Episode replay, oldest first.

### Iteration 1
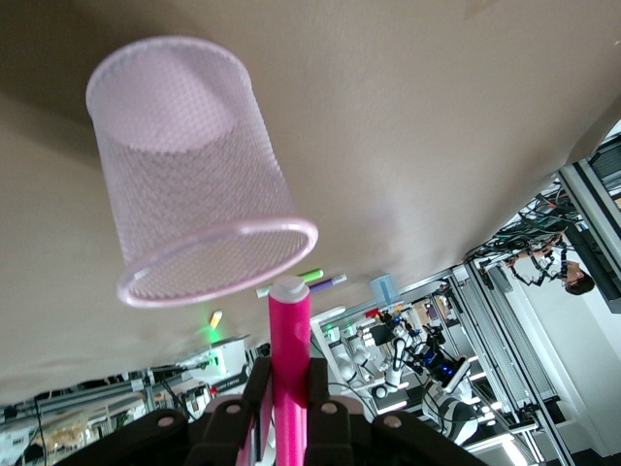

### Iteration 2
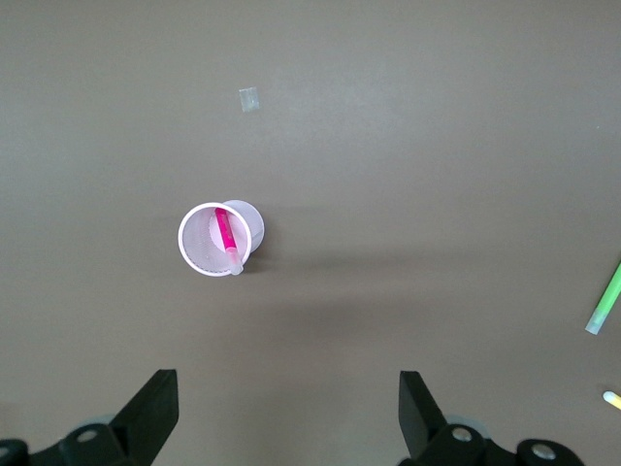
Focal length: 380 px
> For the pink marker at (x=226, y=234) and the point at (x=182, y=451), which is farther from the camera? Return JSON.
{"value": "point at (x=182, y=451)"}
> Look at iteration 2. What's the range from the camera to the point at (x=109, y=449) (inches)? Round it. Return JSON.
{"value_in": 4}
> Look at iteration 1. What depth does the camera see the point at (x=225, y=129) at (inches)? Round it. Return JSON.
{"value_in": 6}
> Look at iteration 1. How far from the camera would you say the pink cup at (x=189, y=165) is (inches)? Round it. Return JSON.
{"value_in": 5}
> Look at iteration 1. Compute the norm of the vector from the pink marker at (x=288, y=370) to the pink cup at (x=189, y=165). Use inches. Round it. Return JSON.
{"value_in": 3}
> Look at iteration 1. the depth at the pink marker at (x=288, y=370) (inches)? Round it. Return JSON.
{"value_in": 6}
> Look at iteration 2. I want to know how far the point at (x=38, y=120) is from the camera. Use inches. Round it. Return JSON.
{"value_in": 21}
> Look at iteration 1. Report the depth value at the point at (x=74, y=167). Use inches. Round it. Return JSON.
{"value_in": 8}
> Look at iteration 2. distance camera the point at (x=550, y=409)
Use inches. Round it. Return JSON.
{"value_in": 22}
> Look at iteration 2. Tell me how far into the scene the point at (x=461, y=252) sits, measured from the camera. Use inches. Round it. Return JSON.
{"value_in": 21}
